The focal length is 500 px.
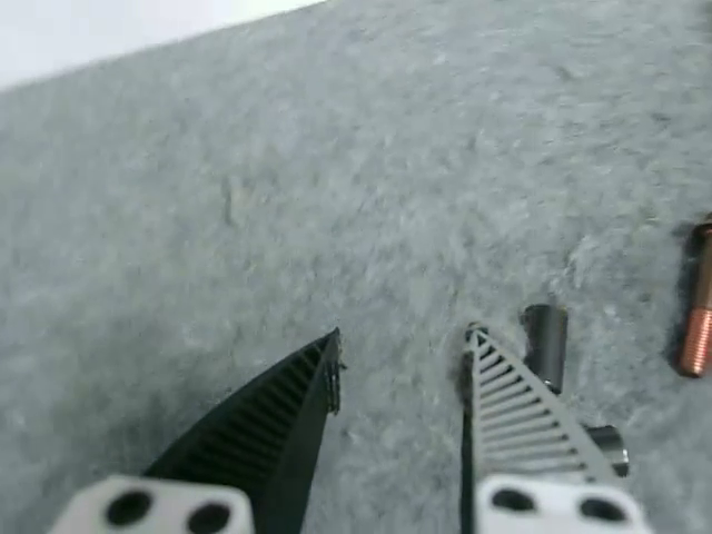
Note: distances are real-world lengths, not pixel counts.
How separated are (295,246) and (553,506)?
211mm

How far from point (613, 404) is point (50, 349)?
27.1cm

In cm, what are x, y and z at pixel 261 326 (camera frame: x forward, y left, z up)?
(24.7, 4.7, -2.8)

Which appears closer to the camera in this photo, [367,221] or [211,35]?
[367,221]

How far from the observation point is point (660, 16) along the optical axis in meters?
0.31

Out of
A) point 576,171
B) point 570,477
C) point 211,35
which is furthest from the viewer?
point 211,35

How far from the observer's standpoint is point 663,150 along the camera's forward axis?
0.841ft

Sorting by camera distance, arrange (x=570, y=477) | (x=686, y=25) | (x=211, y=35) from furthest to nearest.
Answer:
(x=211, y=35)
(x=686, y=25)
(x=570, y=477)

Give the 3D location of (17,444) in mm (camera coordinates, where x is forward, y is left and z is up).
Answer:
(239, 162, -84)

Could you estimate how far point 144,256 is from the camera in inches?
11.41

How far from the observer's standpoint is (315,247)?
0.27 meters

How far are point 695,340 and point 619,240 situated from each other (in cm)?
5.7

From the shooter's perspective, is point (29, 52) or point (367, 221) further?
point (29, 52)

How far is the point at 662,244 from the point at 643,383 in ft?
0.23

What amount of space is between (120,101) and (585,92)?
0.33 m

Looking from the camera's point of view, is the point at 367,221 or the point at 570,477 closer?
the point at 570,477

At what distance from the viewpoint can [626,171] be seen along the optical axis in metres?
0.25

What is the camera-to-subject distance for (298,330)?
0.793 ft

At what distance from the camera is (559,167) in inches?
10.40

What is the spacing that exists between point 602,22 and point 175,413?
340 mm

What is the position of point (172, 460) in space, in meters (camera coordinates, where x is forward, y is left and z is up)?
(0.086, 0.031, -0.033)

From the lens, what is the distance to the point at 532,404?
0.330 ft

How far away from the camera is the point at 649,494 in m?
0.18
